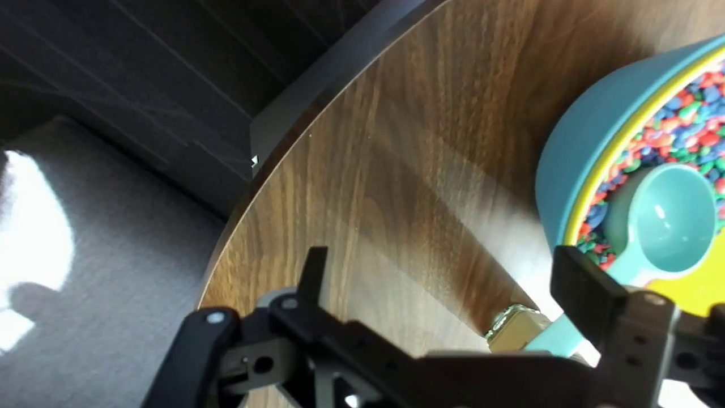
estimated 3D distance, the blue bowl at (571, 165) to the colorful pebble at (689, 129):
0.064 m
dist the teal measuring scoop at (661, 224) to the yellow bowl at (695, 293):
0.076 m
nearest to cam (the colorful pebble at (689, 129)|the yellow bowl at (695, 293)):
the colorful pebble
